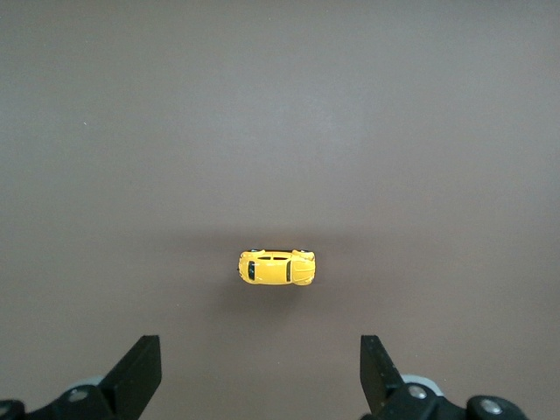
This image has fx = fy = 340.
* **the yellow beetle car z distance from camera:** 449 mm
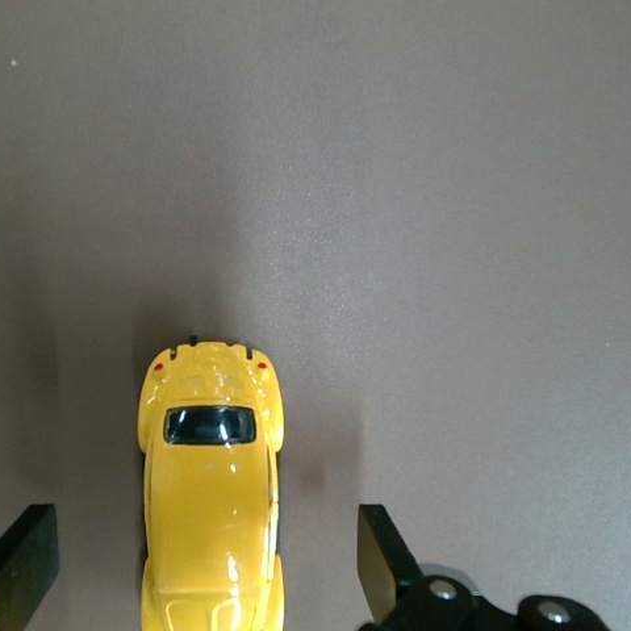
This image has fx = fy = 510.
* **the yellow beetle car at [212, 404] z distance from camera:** 146 mm
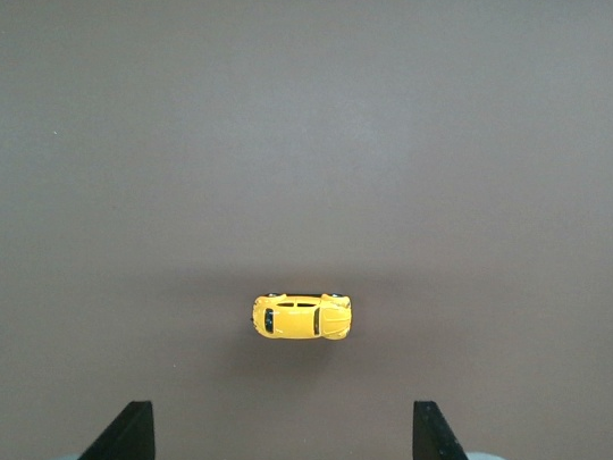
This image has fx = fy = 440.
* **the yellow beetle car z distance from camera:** 452 mm
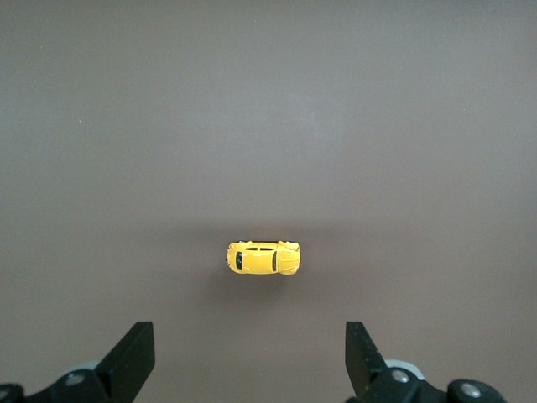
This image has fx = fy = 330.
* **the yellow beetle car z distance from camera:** 451 mm
